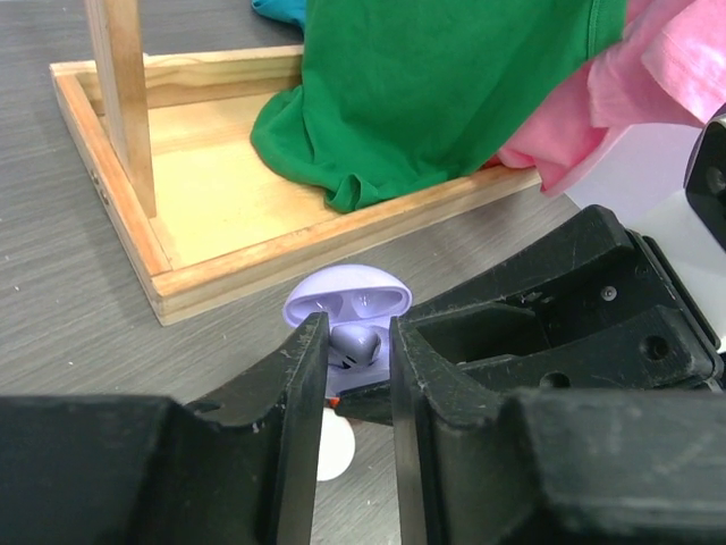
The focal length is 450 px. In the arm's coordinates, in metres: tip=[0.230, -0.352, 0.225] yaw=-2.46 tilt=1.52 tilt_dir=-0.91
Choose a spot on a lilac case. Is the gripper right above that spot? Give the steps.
Lilac case: at (356, 294)
Going straight down, the gripper lands at: (260, 463)
Offset right in the picture: about 0.001 m
Offset up in the picture: about 0.014 m
Picture right, in the arm's axes = (cos(yaw), sin(yaw)) = (cos(-2.46), sin(-2.46)) = (-0.777, -0.630)
Picture up, in the arm's axes = (-sin(yaw), cos(yaw)) = (0.630, -0.777)
Move = offset right * picture right + offset up * picture up = 0.001 * (-0.777, -0.630) + 0.014 * (0.630, -0.777) = (0.008, -0.012) m
Target = tip + move = (0.230, -0.352) + (0.008, -0.012) = (0.238, -0.364) m
Distance to move = sqrt(0.008^2 + (-0.012)^2) = 0.014 m
Lined up (within 0.02 m)? 0.014 < 0.02, so yes
